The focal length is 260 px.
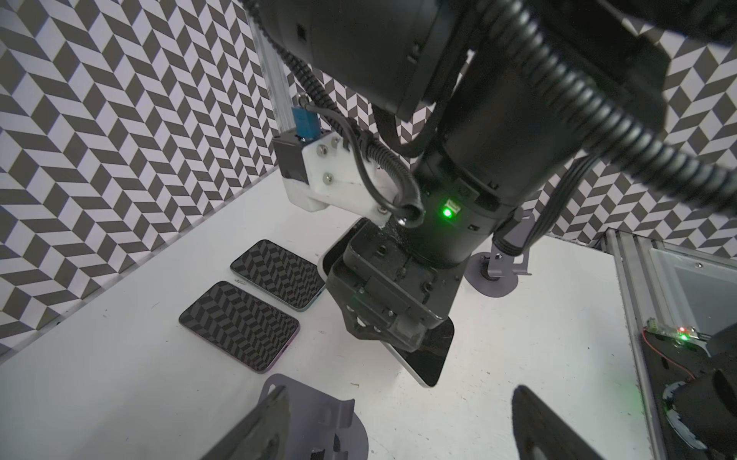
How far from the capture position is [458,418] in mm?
281

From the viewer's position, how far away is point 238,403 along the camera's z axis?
282 millimetres

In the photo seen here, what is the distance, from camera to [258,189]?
0.544 meters

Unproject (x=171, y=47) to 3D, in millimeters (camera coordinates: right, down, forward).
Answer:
(-339, -288, 395)

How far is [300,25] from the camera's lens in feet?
0.273

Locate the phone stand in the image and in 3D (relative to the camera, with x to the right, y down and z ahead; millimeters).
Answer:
(315, 414), at (-66, 129, 216)

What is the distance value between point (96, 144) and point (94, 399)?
303 mm

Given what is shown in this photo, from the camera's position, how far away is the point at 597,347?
1.122 feet

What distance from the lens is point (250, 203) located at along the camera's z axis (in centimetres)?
51.1

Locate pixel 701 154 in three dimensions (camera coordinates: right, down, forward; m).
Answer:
(0.458, -0.136, 0.385)

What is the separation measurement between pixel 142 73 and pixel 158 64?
1.06 inches

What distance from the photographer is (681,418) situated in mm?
268

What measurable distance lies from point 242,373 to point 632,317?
52.7 cm

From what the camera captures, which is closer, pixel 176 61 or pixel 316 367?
pixel 316 367

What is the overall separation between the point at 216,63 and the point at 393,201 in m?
0.531

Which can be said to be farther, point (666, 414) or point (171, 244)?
point (171, 244)

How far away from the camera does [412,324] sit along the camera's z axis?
0.491 ft
